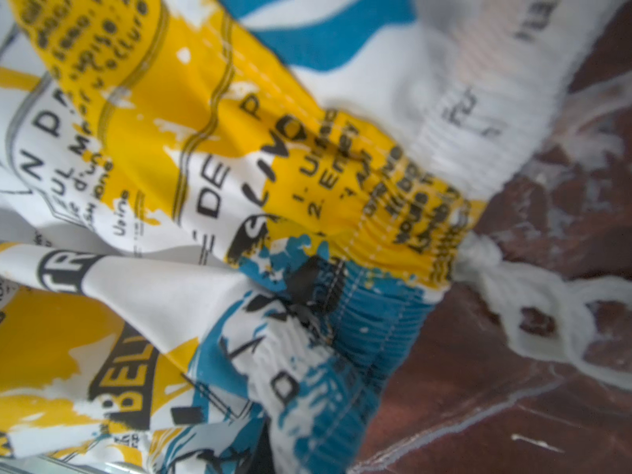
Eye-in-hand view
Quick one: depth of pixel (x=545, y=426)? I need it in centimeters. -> 10.1 centimeters
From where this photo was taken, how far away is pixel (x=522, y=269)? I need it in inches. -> 3.3 inches
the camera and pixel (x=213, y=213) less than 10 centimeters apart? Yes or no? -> Yes
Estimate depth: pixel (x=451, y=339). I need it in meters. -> 0.093 meters
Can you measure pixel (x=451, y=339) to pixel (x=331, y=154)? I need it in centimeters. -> 7.2 centimeters
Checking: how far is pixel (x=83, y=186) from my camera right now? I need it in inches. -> 2.8 inches
